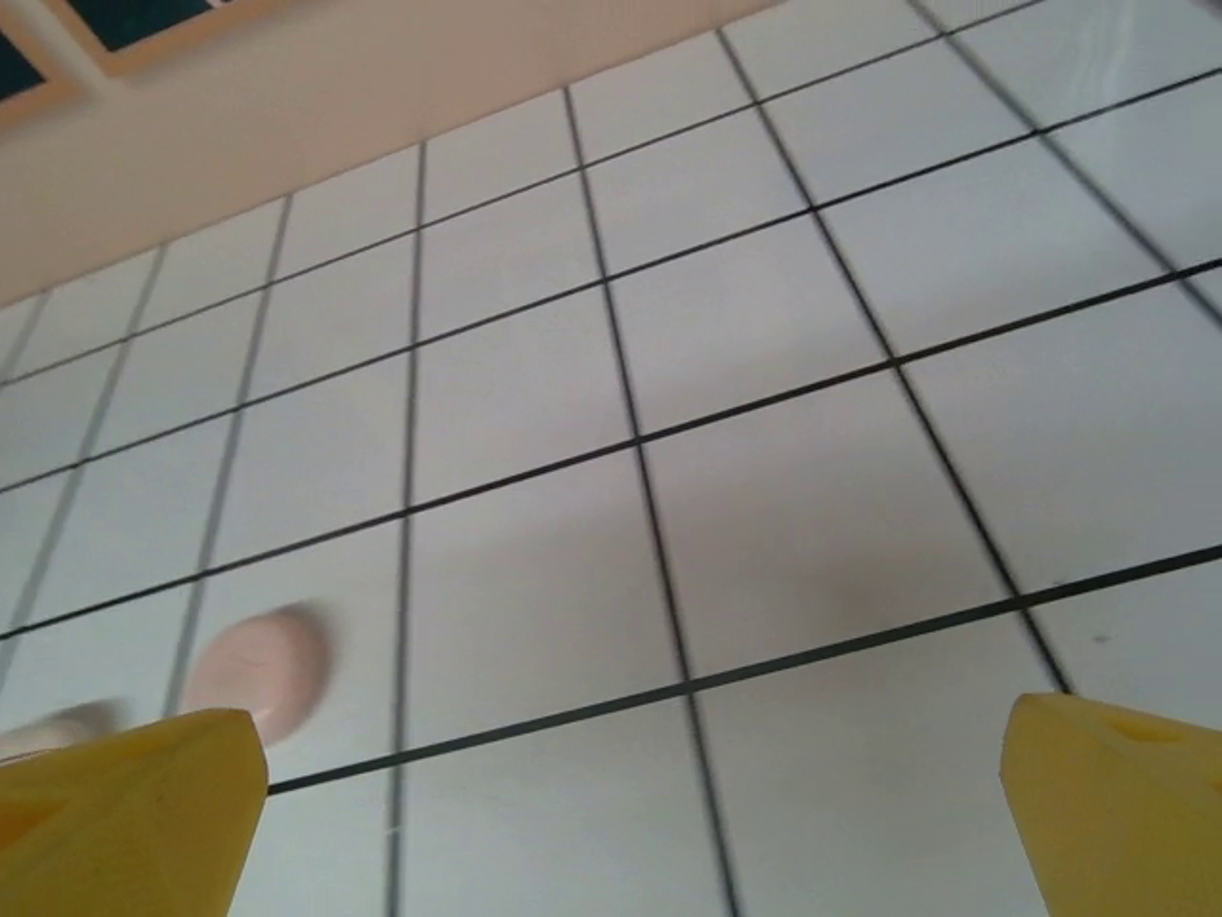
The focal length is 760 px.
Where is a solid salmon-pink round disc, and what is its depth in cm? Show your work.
Position in the image: (264, 663)
Endpoints: (209, 647), (319, 692)
Apparent size = sqrt((319 - 209)^2 + (692 - 647)^2) = 119 px
Actual size: about 4.5 cm
Depth = focal length * actual size / apparent size = 760 * 4.5 / 119 = 28.7 cm
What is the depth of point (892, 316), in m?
0.291
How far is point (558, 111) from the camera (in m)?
0.462
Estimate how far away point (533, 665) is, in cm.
25.2
